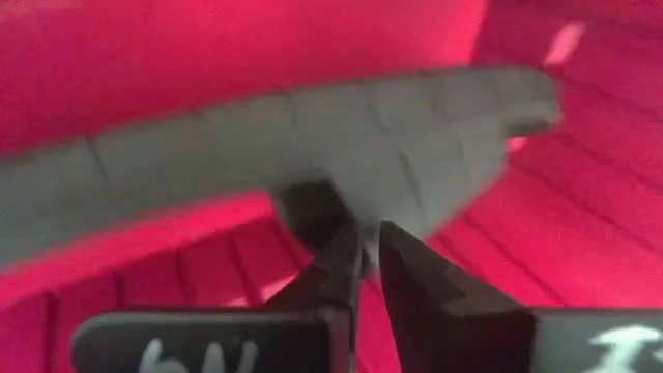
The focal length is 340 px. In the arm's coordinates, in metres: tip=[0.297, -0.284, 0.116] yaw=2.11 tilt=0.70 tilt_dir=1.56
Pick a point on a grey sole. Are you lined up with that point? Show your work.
Grey sole: at (310, 155)
Spot straight below the gripper: (328, 209)
Error right in the image ~ 0.002 m
Error up in the image ~ 0.014 m
Image right, in the arm's axes = (cos(yaw), sin(yaw)) = (cos(2.11), sin(2.11)) = (-0.513, 0.858)
Image up, in the arm's axes = (-sin(yaw), cos(yaw)) = (-0.858, -0.513)
Move = error right * image right + error up * image up = 0.002 * (-0.513, 0.858) + 0.014 * (-0.858, -0.513) = (-0.013, -0.005) m
Goal = tip + move = (0.297, -0.284) + (-0.013, -0.005) = (0.284, -0.289) m
Length of the move = sqrt((-0.013)**2 + (-0.005)**2) = 0.014 m
Lined up (within 0.02 m)? 0.014 < 0.02, so yes
